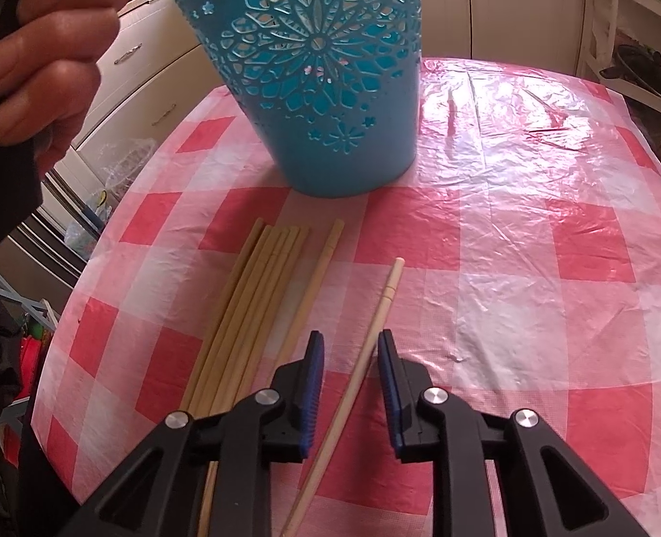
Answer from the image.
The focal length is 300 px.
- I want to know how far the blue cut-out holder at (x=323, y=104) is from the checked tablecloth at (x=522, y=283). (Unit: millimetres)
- 126 millimetres
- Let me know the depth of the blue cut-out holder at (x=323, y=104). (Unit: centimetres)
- 12.1 centimetres
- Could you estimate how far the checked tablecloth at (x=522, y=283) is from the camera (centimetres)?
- 12.1 centimetres
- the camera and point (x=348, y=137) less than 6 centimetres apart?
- no
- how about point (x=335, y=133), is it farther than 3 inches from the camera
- yes
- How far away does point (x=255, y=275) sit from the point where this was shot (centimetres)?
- 16.3 centimetres
